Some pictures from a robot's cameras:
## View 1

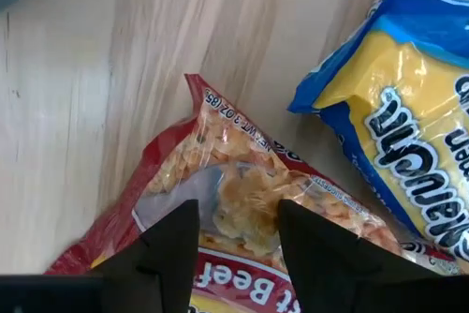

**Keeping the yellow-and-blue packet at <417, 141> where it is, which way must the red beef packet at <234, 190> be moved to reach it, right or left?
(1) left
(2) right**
2

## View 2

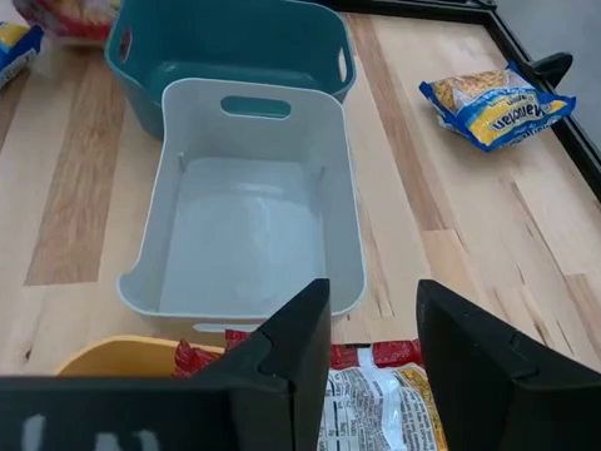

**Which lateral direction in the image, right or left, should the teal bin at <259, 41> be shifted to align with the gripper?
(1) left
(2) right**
2

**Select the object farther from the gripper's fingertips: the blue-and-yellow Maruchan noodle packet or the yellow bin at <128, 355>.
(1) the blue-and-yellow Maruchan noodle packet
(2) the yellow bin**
1

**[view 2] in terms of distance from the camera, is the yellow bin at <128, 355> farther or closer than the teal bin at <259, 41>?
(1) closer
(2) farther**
1

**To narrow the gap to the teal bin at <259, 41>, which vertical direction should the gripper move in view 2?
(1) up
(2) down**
1

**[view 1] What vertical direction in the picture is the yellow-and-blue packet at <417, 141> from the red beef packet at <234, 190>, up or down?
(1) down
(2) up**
2

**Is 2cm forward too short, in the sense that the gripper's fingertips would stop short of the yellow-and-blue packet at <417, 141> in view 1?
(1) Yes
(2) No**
2

